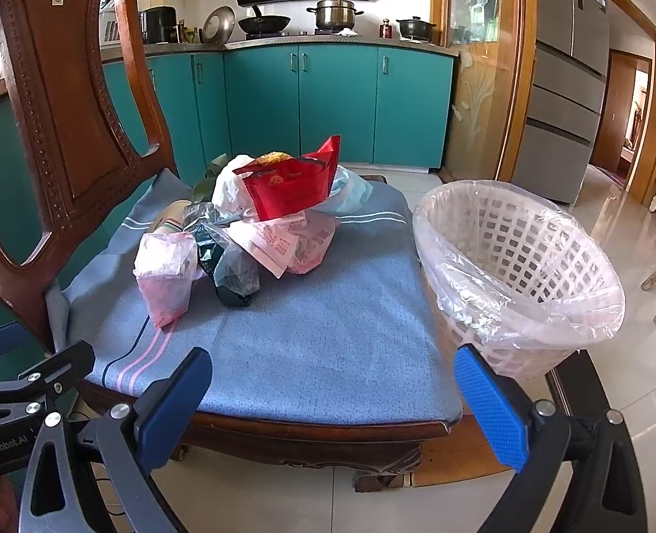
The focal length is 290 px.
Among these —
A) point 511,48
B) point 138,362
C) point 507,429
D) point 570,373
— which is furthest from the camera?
point 511,48

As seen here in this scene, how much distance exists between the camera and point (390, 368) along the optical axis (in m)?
0.206

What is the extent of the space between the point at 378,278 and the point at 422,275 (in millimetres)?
48

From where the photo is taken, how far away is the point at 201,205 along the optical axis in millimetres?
285

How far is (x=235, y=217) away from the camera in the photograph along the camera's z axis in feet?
0.882

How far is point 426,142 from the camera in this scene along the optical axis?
149.7 centimetres

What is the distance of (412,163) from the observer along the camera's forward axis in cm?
158.8

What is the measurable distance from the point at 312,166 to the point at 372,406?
0.192 metres

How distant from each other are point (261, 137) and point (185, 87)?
2.034 feet

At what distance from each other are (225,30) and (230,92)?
45.7cm

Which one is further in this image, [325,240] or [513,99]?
[513,99]

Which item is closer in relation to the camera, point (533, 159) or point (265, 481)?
point (265, 481)

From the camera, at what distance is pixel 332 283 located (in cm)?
28.3

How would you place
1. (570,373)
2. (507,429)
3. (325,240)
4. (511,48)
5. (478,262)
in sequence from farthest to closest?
(511,48), (570,373), (478,262), (325,240), (507,429)

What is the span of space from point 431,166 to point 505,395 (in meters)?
1.749

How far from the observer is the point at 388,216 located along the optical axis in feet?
1.207

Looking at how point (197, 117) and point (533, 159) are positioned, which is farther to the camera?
point (533, 159)

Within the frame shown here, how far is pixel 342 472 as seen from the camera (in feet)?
1.568

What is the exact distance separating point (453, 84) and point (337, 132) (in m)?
0.736

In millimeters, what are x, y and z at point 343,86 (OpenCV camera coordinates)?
(77, -954, 1320)

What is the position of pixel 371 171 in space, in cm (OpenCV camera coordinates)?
(25.0, -54.5, 159.7)

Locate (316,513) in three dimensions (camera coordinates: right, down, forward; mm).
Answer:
(-26, 473, 405)

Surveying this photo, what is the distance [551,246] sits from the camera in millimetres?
340
